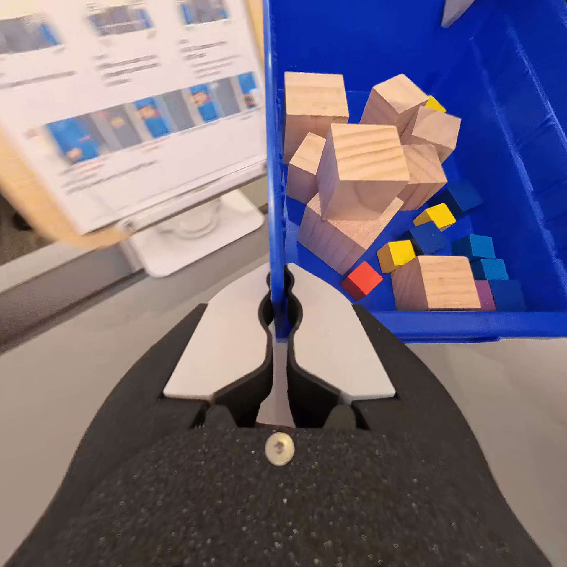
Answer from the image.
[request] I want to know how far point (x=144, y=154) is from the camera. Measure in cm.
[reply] ~27.4 cm
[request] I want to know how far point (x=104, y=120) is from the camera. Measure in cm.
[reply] ~25.0 cm
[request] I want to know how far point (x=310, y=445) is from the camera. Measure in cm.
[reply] ~4.9 cm
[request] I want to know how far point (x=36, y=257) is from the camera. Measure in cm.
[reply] ~42.1 cm
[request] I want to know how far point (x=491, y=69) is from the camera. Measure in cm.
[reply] ~21.1 cm
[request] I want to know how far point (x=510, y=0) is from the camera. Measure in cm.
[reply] ~19.6 cm
